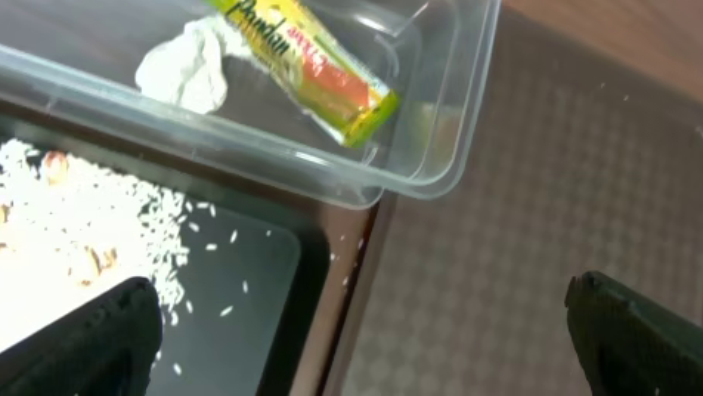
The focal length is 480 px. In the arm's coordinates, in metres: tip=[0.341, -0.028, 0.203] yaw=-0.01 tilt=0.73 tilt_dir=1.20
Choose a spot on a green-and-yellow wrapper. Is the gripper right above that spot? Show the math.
Green-and-yellow wrapper: at (330, 83)
Going straight down, the gripper lands at: (253, 257)
Gap right in the image: about 0.041 m
Gap up in the image: about 0.110 m
Image right, in the arm's axes = (cos(yaw), sin(yaw)) = (cos(-0.01), sin(-0.01)) = (1.000, -0.010)
Image up, in the arm's axes = (-sin(yaw), cos(yaw)) = (0.010, 1.000)
Move = gap right * image right + gap up * image up = 0.041 * (1.000, -0.010) + 0.110 * (0.010, 1.000) = (0.042, 0.110) m
New position = tip + move = (0.341, -0.028) + (0.042, 0.110) = (0.383, 0.082) m
Length of the move = sqrt(0.042^2 + 0.110^2) = 0.118 m
Lined up (within 0.02 m)? 0.118 >= 0.02, so no
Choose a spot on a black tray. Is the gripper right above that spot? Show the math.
Black tray: at (237, 350)
Going straight down, the gripper lands at: (253, 257)
Gap right in the image: about -0.006 m
Gap up in the image: about -0.053 m
Image right, in the arm's axes = (cos(yaw), sin(yaw)) = (cos(-0.01), sin(-0.01)) = (1.000, -0.010)
Image up, in the arm's axes = (-sin(yaw), cos(yaw)) = (0.010, 1.000)
Move = gap right * image right + gap up * image up = -0.006 * (1.000, -0.010) + (-0.053) * (0.010, 1.000) = (-0.007, -0.053) m
New position = tip + move = (0.341, -0.028) + (-0.007, -0.053) = (0.334, -0.081) m
Length of the move = sqrt((-0.007)^2 + (-0.053)^2) = 0.053 m
Lined up (within 0.02 m)? 0.053 >= 0.02, so no
